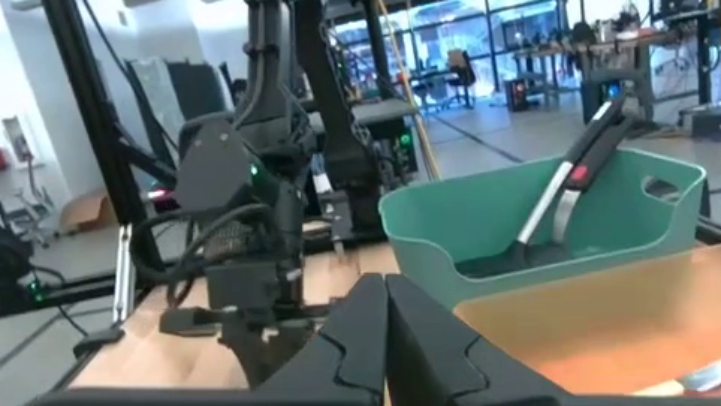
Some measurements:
Question: Work out how much farther point (364, 262) lies from the camera than point (320, 348) does. Answer in metres. No need to be exact.
Answer: 0.61 m

Question: What depth does the camera see point (708, 132) at (metres)? No need to be exact.
Answer: 3.69 m

Question: Depth to point (409, 268), please. Answer in metres. No need to be exact.
Answer: 0.41 m

Question: Where along the depth axis is point (476, 68), counting from the camera (metres)? No need to be exact.
Answer: 5.49 m

